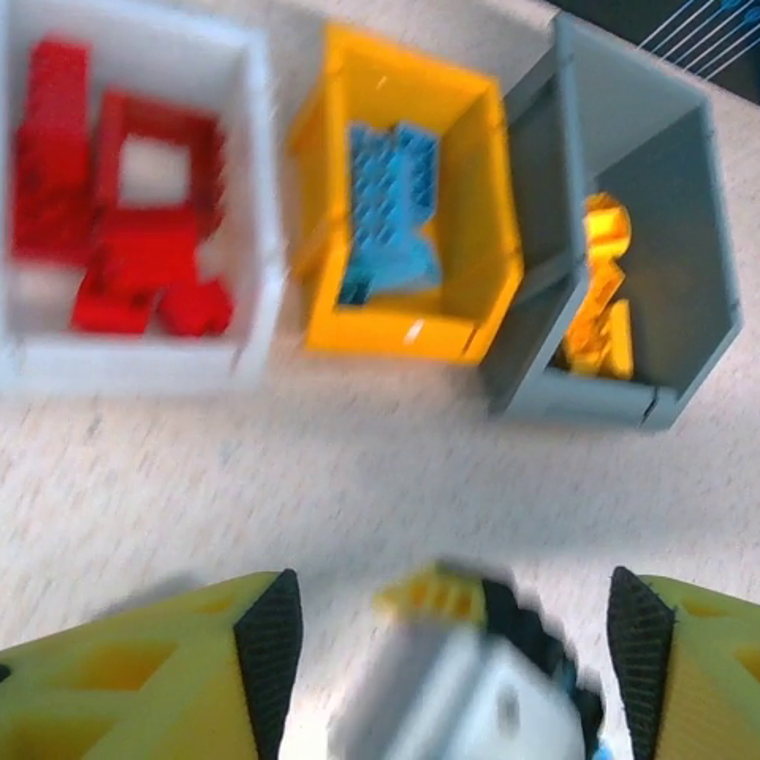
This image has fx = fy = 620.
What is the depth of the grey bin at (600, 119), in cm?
43.3
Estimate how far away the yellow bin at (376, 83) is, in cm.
36.6
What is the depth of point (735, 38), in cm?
64.5
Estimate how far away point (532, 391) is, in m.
0.382
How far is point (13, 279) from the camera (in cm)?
29.9
